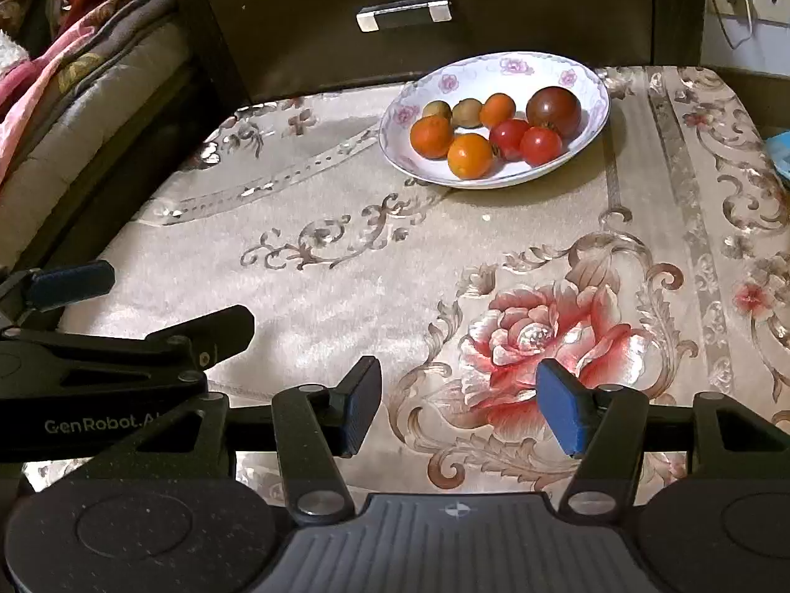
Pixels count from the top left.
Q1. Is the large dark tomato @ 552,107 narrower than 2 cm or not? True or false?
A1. False.

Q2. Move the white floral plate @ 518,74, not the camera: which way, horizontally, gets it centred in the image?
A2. Left.

